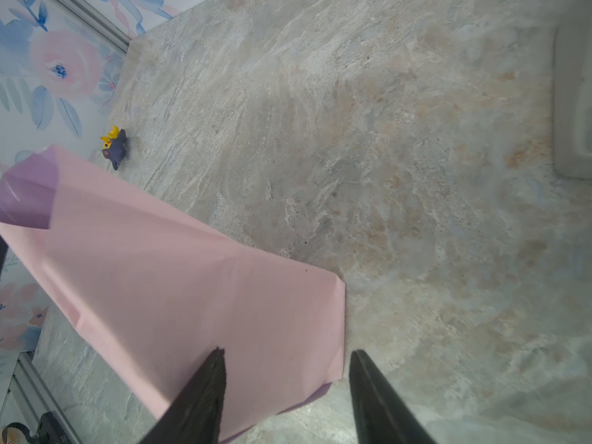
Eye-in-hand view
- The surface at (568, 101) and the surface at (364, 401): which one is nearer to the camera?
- The surface at (364, 401)
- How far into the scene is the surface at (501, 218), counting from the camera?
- ~181 mm
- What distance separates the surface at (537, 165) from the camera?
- ~177 mm
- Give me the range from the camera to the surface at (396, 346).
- ~193 mm
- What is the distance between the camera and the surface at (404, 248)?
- ~206 mm
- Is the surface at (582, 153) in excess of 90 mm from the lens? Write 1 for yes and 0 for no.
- 1
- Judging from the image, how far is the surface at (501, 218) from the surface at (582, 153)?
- ~52 mm
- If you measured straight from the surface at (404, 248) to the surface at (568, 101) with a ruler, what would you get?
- ~130 mm
